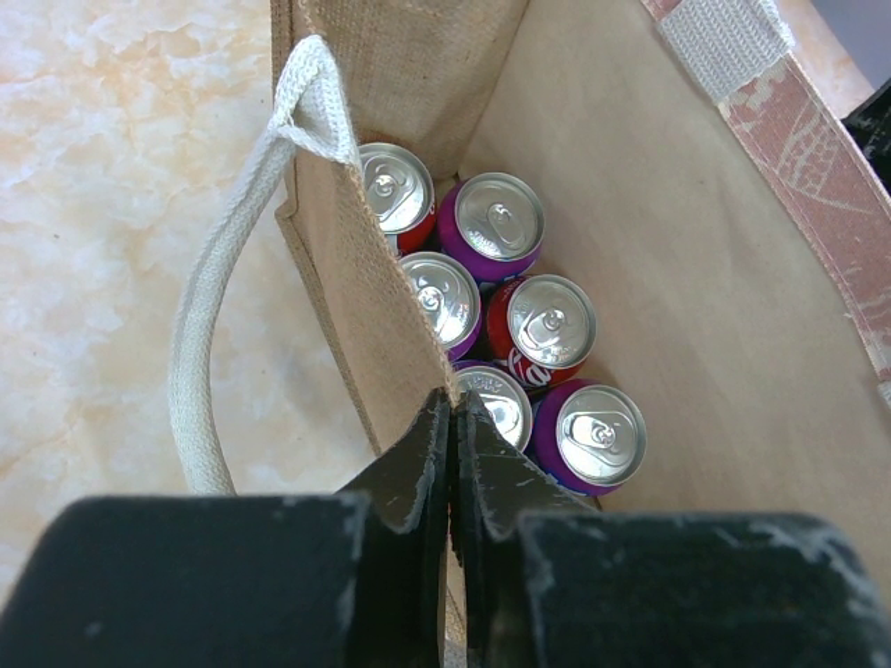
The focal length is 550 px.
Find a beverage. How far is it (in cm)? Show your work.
Pixel: (539, 316)
Edge pixels: (535, 275), (548, 385)
Apparent size = √((548 - 535)² + (385 - 275)²) = 111 px
True size ≈ 6.0 cm
Distance = focal length · true size / apparent size = 550 · 6.0 / 111 = 29.7 cm
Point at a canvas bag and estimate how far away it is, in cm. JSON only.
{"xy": [726, 240], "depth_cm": 23.1}
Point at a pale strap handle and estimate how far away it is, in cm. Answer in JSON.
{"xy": [308, 91], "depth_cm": 13.1}
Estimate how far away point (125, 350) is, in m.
0.34
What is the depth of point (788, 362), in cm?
22.7
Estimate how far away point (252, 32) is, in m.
0.42
